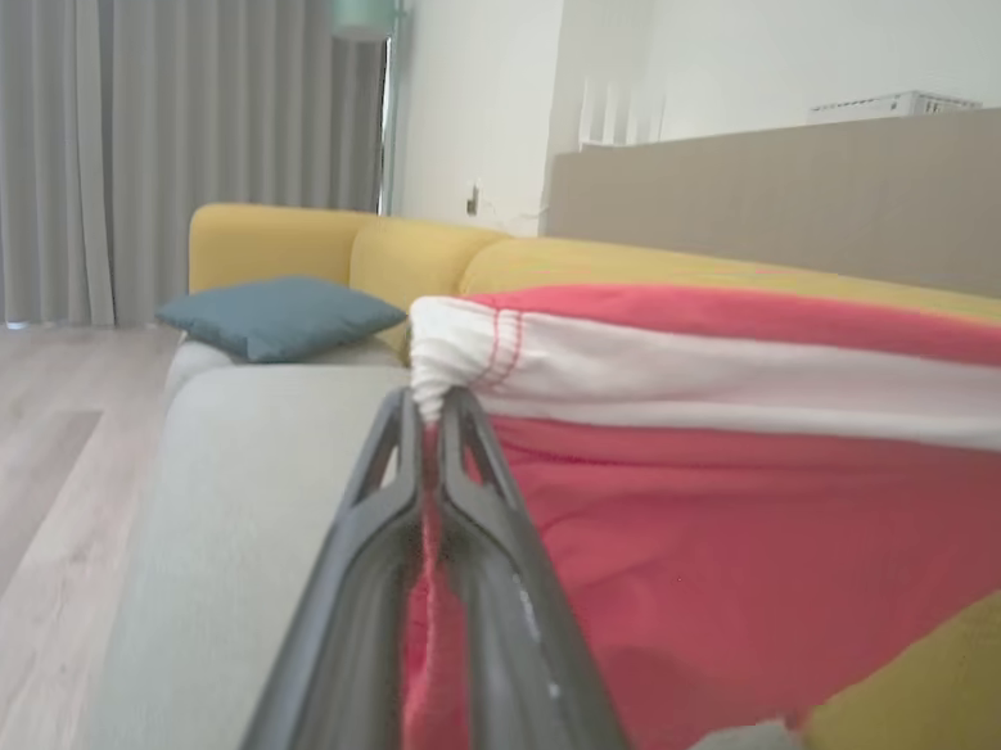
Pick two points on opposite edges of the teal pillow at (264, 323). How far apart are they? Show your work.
True span ≈ 49.2 cm
Endpoints: (190, 335), (387, 304)
Span in the image = sqrt((387 - 190)^2 + (335 - 304)^2) = 199 px
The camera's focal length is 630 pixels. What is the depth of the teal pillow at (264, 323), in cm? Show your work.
Distance from the camera = focal length * true span / span in the image = 630 * 49.2 / 199 = 155.8 cm
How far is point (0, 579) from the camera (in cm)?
111.8
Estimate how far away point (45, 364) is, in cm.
248.5
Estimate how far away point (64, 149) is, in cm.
303.5
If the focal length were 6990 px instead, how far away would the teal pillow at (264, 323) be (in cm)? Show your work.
Distance from the camera = focal length * true span / span in the image = 6990 * 49.2 / 199 = 1728.2 cm
